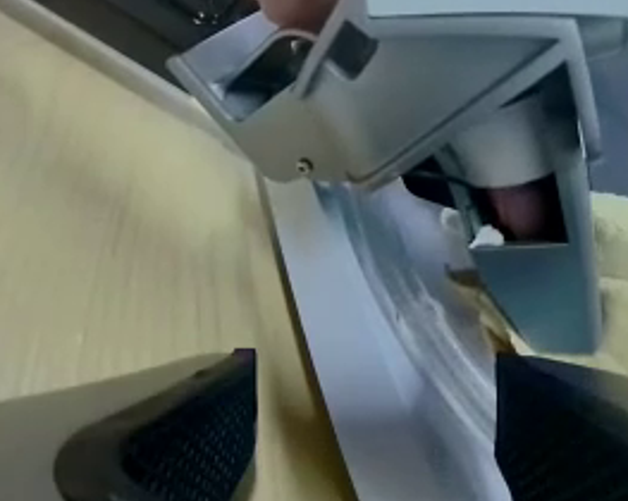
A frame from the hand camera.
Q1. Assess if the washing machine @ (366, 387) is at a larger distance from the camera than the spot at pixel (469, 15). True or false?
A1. True.

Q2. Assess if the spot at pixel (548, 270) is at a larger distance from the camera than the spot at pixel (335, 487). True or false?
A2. False.

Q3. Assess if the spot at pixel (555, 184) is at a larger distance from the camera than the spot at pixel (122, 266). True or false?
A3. False.

